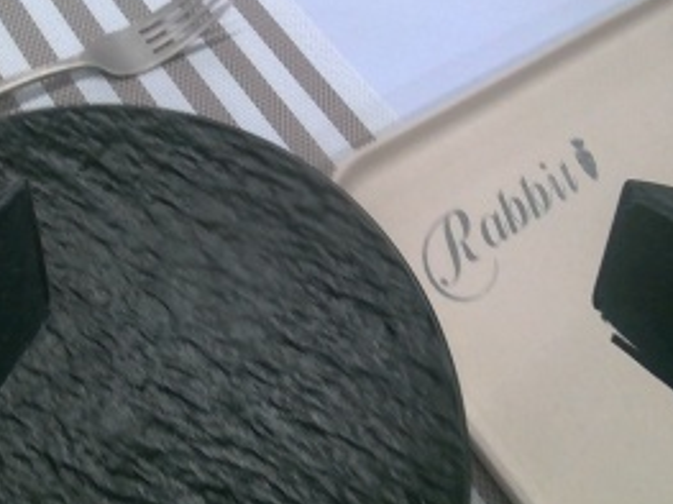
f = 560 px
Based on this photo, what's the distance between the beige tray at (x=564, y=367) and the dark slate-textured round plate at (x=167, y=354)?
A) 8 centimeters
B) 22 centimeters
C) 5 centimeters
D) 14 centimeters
D

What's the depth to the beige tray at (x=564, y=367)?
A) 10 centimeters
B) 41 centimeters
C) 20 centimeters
C

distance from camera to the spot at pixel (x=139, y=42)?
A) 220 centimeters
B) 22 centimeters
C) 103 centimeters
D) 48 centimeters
B

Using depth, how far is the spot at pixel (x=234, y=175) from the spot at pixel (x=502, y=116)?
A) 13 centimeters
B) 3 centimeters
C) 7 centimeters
A

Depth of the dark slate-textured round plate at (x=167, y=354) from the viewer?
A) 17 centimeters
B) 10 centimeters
A

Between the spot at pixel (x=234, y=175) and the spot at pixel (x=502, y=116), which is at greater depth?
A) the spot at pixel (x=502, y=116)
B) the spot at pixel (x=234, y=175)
A

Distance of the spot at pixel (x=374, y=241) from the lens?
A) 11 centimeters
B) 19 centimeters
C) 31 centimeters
B

